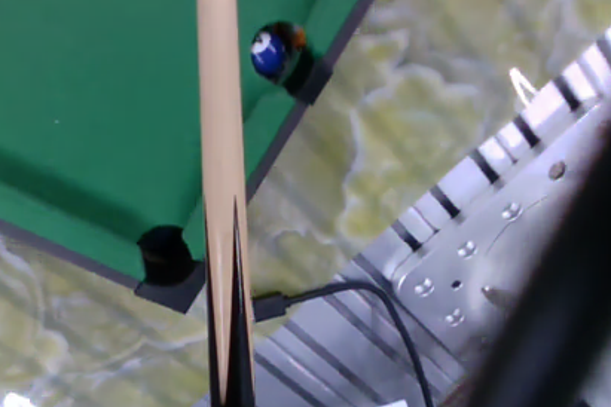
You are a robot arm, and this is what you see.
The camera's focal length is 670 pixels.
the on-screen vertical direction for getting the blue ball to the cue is down
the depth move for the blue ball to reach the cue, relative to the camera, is closer
